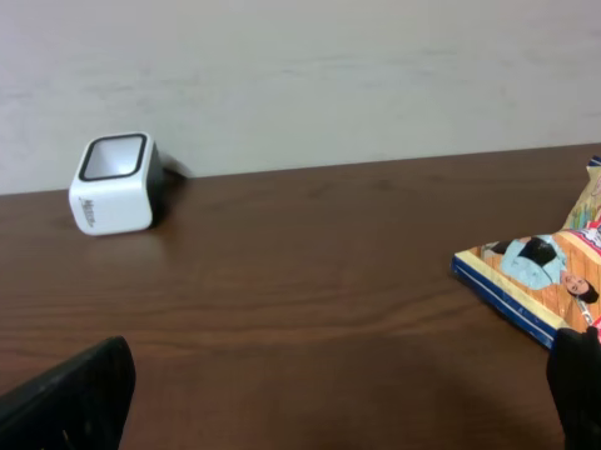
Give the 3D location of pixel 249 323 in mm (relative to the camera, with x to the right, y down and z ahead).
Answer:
(-42, 83, 350)

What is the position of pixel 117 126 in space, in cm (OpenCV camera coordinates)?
(-25.3, -13.7, 58.3)

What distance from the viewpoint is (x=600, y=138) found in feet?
1.904

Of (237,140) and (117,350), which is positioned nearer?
(117,350)

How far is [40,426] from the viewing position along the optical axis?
0.068 metres

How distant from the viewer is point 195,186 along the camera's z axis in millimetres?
599

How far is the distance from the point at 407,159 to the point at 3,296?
517mm

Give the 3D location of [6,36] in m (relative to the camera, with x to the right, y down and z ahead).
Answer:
(-0.361, -0.233, 0.528)

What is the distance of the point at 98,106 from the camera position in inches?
22.40

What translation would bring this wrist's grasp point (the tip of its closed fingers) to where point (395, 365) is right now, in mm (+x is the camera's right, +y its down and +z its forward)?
(62, 69, 198)

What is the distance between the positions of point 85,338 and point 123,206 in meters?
0.166

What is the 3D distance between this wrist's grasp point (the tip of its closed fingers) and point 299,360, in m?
0.225

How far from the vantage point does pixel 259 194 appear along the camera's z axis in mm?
552

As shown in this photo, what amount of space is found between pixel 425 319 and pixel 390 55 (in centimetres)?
36.0

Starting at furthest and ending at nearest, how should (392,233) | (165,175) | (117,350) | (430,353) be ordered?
(165,175), (392,233), (430,353), (117,350)

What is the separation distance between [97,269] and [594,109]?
0.690 metres

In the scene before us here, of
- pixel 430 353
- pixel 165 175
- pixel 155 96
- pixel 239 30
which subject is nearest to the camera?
pixel 430 353

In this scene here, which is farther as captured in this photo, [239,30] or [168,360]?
[239,30]

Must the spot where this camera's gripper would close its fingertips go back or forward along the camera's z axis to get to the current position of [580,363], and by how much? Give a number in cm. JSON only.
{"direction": "back", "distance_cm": 1.8}

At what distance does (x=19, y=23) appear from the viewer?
0.518 meters

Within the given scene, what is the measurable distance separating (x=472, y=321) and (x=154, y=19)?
1.632 ft

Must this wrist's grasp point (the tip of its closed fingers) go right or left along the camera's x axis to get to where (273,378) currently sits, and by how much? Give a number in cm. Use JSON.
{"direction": "left", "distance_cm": 2.7}

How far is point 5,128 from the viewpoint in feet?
1.930

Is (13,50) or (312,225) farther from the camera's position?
(13,50)

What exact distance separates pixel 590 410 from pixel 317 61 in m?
0.518

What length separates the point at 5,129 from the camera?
589mm

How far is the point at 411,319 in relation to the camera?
329 mm
